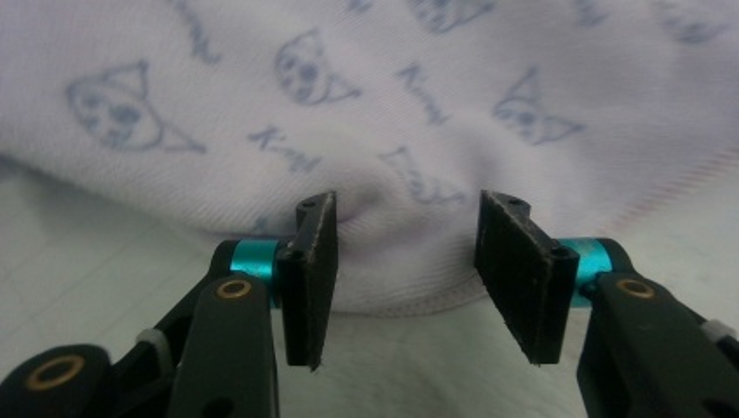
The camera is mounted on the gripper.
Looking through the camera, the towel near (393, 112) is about 122 mm away.
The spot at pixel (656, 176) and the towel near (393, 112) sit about 78 mm from each other.
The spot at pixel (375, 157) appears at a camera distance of 110 mm.
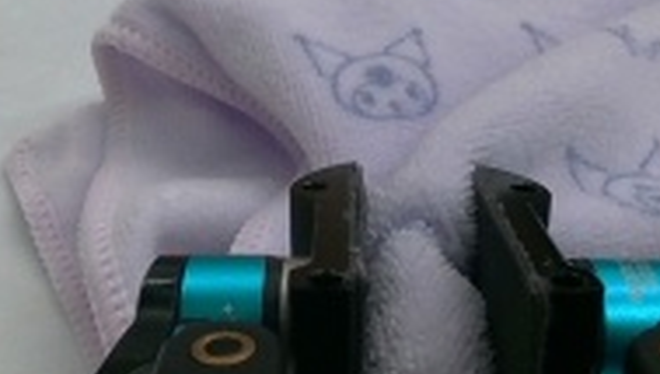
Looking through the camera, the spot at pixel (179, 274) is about 82 mm away.
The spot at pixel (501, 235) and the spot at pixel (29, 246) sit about 118 mm from each other.
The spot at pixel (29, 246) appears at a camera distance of 168 mm.
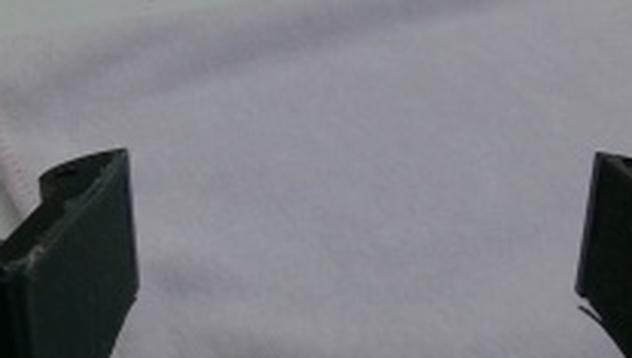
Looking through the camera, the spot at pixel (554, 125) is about 260 mm away.
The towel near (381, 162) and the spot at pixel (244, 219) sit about 55 mm from each other.
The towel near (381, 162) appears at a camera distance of 222 mm.
